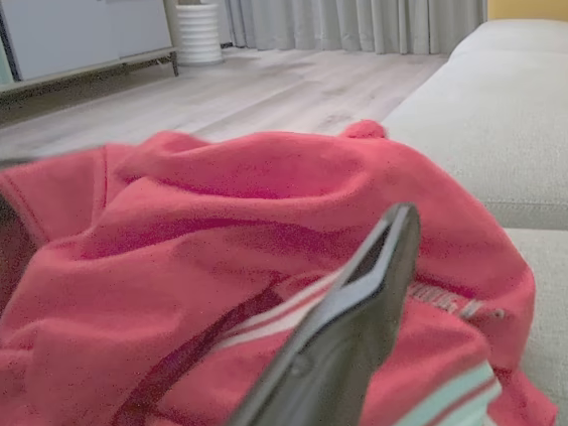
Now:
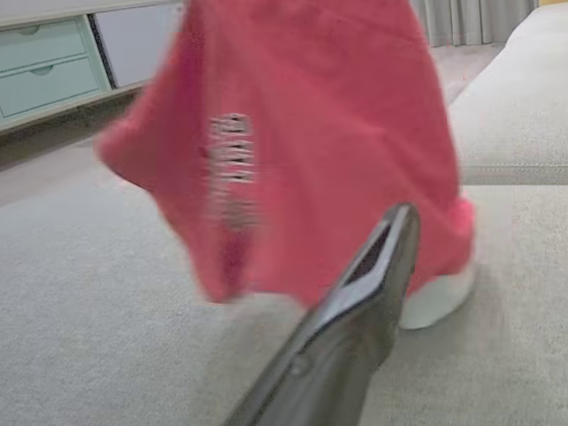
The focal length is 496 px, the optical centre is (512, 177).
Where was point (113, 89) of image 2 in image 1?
[16, 81]
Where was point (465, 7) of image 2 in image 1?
[413, 16]
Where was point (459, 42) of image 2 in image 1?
[406, 51]
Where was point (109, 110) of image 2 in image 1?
[10, 104]
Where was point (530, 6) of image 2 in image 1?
[478, 19]
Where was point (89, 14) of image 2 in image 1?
out of view
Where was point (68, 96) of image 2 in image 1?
out of view
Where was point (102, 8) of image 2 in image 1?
out of view
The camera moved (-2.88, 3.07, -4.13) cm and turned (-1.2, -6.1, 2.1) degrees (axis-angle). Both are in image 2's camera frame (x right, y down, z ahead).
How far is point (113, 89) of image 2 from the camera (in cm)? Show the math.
Same point in image 1: (16, 81)
Lens distortion: too large to triangulate
Estimated depth ≈ 206.9 cm
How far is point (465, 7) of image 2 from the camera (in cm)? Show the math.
Same point in image 1: (413, 16)
Lens distortion: small
With the camera's turn undone = (413, 16) rotated by (1.2, 6.1, -2.1) degrees = (461, 10)
Disparity in x = 461 - 465 = -4 px, too small to triangulate
Estimated depth ≈ 364.8 cm
